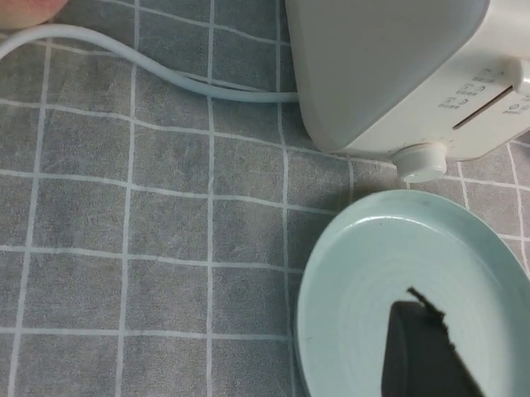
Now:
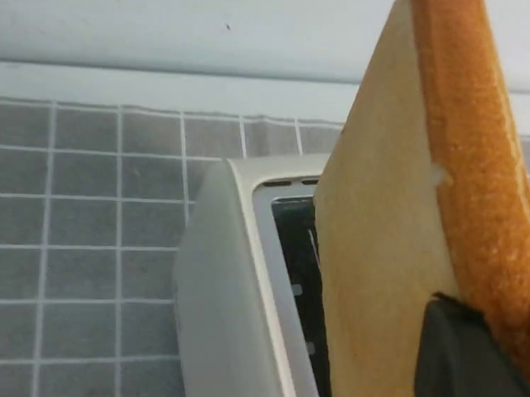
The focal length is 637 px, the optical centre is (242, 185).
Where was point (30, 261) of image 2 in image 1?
out of view
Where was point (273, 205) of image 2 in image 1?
out of view
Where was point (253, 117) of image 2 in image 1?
out of view
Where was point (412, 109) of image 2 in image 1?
out of view
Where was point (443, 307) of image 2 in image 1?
on the gripper
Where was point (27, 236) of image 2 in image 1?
out of view
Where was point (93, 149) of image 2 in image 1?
out of view
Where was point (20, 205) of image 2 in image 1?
out of view
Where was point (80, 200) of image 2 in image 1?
out of view
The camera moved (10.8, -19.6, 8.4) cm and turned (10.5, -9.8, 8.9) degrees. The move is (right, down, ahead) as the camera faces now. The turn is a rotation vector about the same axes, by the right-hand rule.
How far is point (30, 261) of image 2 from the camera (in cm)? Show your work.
Match in image 1: out of view, so can't triangulate
Depth by eye ≈ 39.4 cm
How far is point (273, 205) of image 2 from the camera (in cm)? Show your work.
Match in image 1: out of view, so can't triangulate
Depth by eye ≈ 25.8 cm
